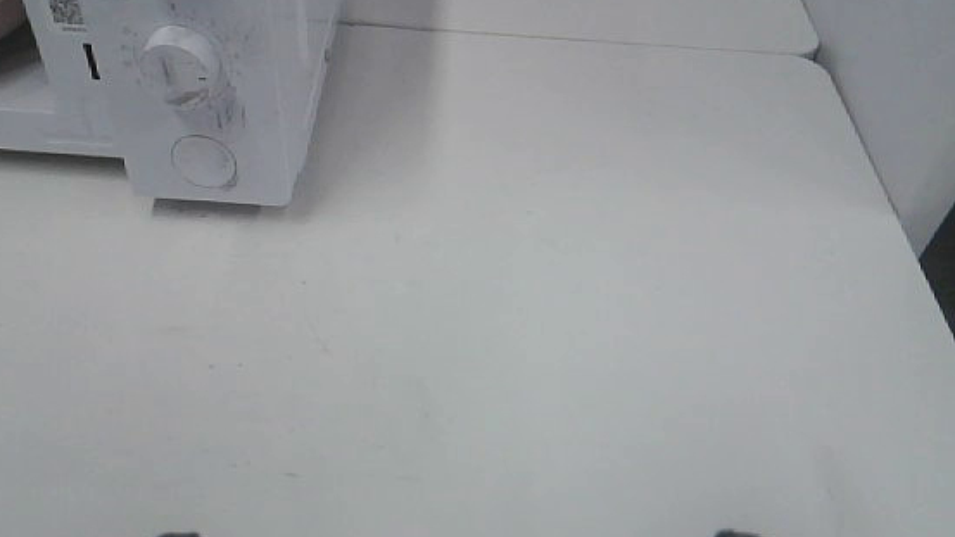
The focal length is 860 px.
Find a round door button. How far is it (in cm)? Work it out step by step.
Position in the image: (202, 161)
Edges: (173, 161), (235, 161)
Size in the image = 235 - 173 = 62 px
Actual size ≈ 3.5 cm
Distance = focal length · actual size / size in the image = 860 · 3.5 / 62 = 48.5 cm
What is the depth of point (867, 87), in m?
0.63
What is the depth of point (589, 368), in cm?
47.1
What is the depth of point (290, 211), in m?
0.54
